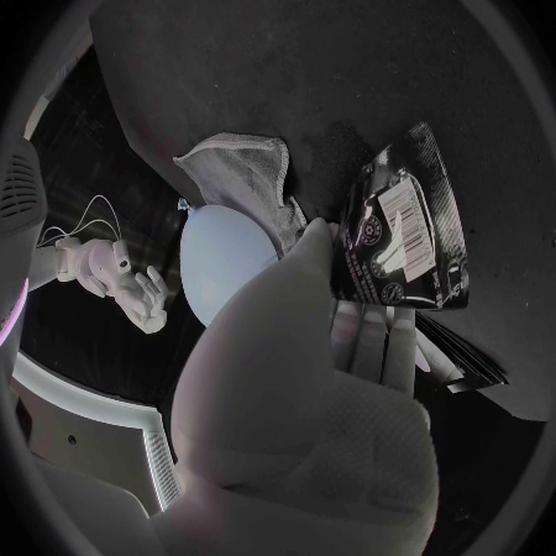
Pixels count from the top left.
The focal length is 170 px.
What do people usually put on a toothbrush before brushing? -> Toothpaste
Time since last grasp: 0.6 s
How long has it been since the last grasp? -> It has been 0.6 seconds since the last grasp.
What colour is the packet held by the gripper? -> Mostly black
Camera distance of the pale blue balloon near (227, 263) (inches)? Number only. -> 9.1
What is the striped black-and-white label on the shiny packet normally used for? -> Scanning at a checkout
Is the grey cloth near (240, 164) nearer than 10 inches to the camera or not? -> Yes
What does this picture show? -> A robot hand holds a shiny packet over a dark surface, with a balloon, a cloth and another robot hand nearby.
